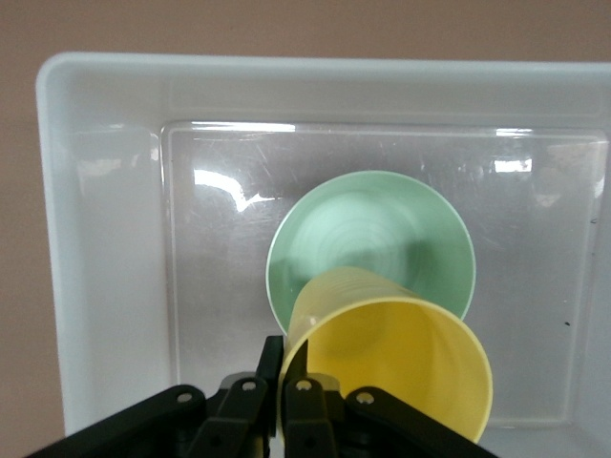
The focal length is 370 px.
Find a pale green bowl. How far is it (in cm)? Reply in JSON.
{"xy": [383, 223], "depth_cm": 25.4}
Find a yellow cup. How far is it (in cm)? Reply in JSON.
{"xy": [372, 334], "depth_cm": 22.0}
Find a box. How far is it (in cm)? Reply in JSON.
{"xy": [158, 252], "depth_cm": 24.7}
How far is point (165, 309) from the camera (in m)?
0.259
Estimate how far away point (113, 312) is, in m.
0.193
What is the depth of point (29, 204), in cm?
25.1
